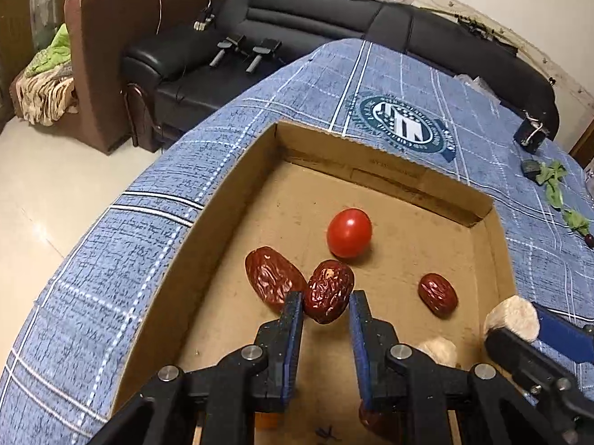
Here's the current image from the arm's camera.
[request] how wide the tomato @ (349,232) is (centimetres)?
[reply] Approximately 3.1 centimetres.
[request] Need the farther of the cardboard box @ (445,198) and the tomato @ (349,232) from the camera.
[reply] The cardboard box.
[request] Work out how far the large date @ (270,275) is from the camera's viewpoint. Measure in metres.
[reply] Approximately 0.140 metres.
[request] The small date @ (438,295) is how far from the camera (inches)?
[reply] Approximately 6.6 inches.
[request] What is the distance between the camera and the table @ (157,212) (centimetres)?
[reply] Approximately 16.2 centimetres.
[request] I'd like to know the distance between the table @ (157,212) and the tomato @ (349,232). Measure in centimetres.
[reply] Approximately 12.9 centimetres.
